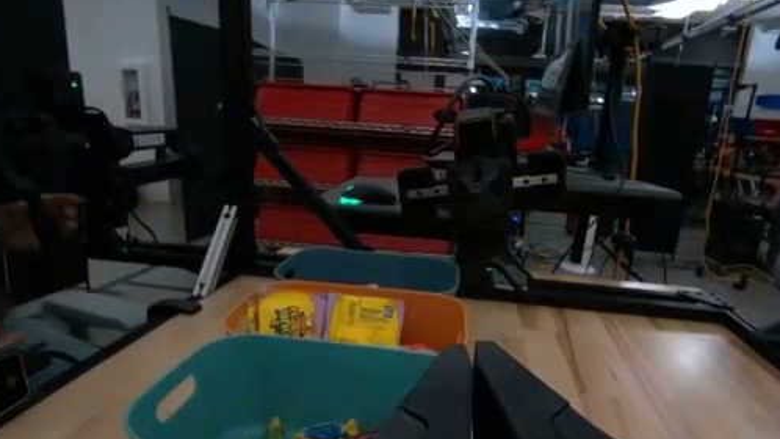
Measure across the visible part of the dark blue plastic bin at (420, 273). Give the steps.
Real span ≈ 21.4 cm
Opposite edges: (283, 260), (458, 276)
Span in pixels = √((458 - 283)² + (276 - 260)²) = 176 px
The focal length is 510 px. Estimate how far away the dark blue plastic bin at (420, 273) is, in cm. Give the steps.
Distance from the camera = focal length × real span / span in pixels = 510 × 21.4 / 176 = 62.0 cm
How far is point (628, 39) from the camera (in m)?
1.195
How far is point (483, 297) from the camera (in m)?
0.764
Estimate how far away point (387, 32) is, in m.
4.021
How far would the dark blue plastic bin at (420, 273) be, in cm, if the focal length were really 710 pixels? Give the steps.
Distance from the camera = focal length × real span / span in pixels = 710 × 21.4 / 176 = 86.3 cm
